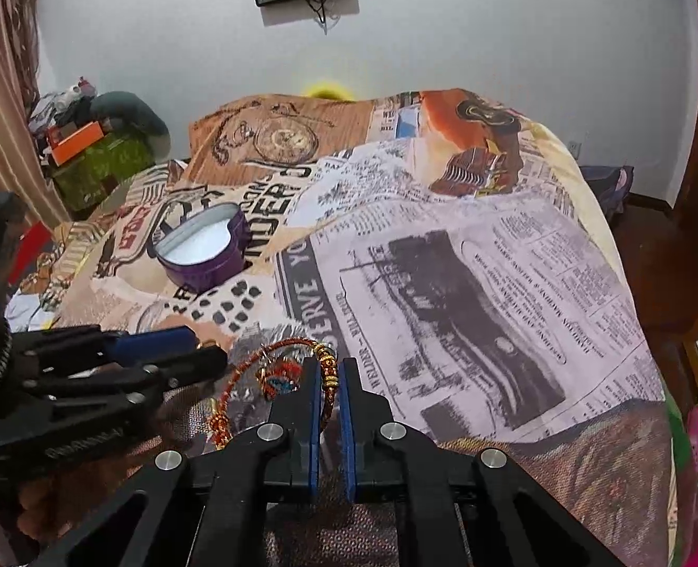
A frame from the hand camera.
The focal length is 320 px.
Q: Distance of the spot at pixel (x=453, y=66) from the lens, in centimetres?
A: Around 111.2 centimetres.
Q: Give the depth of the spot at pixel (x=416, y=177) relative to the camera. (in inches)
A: 15.2 inches from the camera.
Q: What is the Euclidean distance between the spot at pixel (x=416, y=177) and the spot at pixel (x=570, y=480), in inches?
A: I get 14.1 inches.
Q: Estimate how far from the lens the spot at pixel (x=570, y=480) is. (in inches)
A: Depth: 4.3 inches.
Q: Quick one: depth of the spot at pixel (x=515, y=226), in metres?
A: Maybe 0.284 metres.
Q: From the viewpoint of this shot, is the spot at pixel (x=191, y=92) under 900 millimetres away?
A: nope
